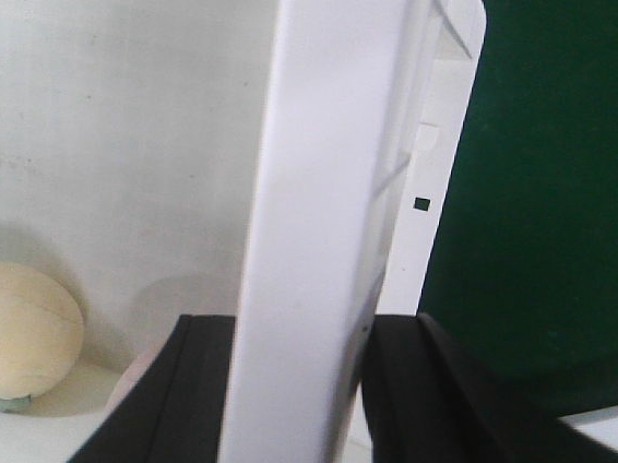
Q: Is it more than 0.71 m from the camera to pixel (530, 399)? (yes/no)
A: No.
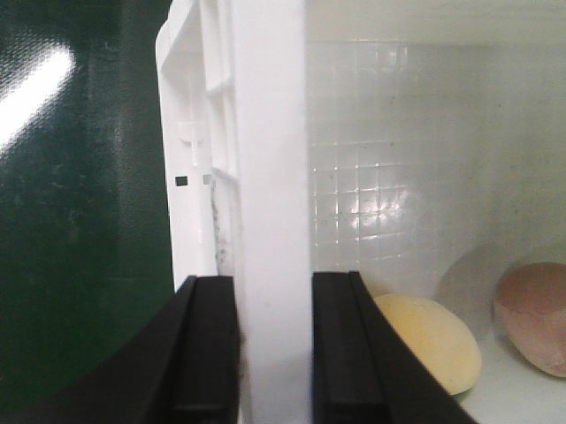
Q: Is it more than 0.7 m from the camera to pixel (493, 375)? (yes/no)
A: No.
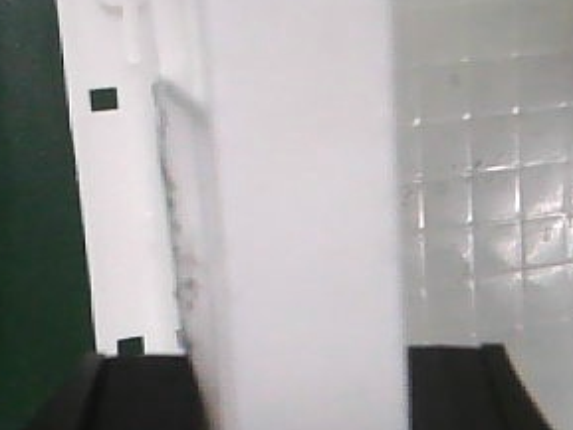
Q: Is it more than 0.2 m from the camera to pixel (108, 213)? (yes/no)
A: Yes.
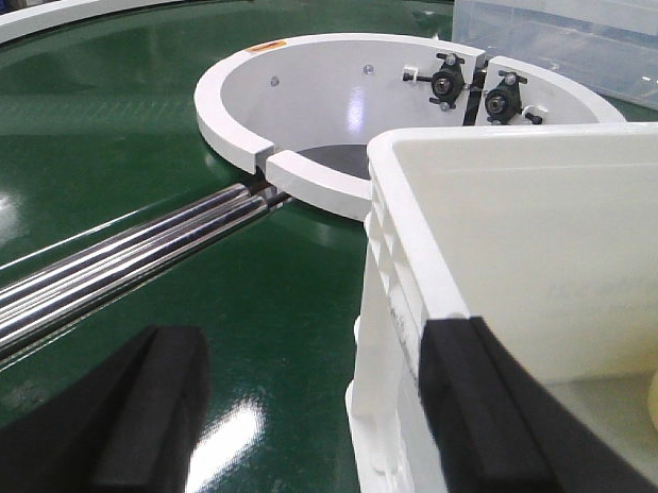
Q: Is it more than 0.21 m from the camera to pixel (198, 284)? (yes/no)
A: Yes.
